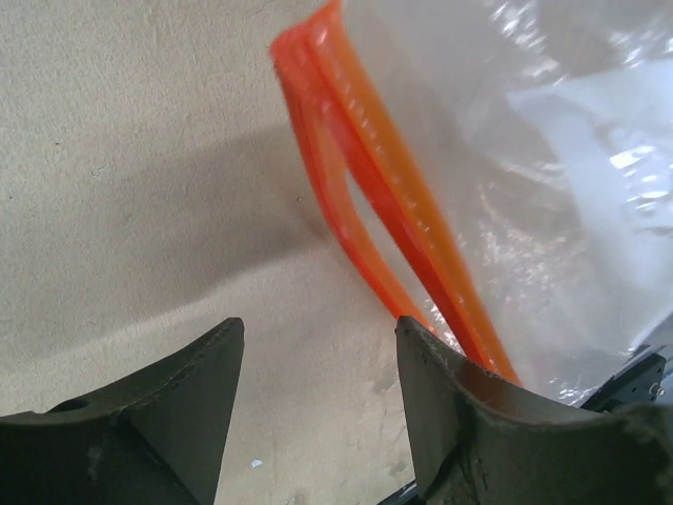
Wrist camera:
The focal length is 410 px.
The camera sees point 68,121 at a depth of 12.2 centimeters.
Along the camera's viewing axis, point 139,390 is 8.1 centimeters out.
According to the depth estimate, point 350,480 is 25.4 centimeters from the camera.
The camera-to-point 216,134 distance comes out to 14.3 centimeters.
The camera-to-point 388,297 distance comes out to 20.6 centimeters.
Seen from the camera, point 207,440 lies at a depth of 10.5 centimeters.
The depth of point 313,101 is 15.5 centimeters.
